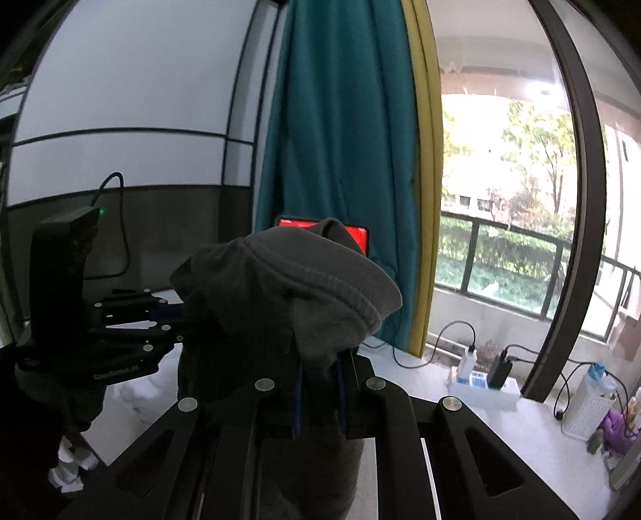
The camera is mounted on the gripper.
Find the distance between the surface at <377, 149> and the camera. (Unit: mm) It's about 497 mm away.
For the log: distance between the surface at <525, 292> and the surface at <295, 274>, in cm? About 206.4 cm apart.
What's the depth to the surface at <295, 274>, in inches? Estimated at 4.2 in.
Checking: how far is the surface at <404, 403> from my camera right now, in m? 0.066 m.
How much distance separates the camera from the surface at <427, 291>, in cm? Maybe 50.5 cm.
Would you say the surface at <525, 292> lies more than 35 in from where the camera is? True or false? true
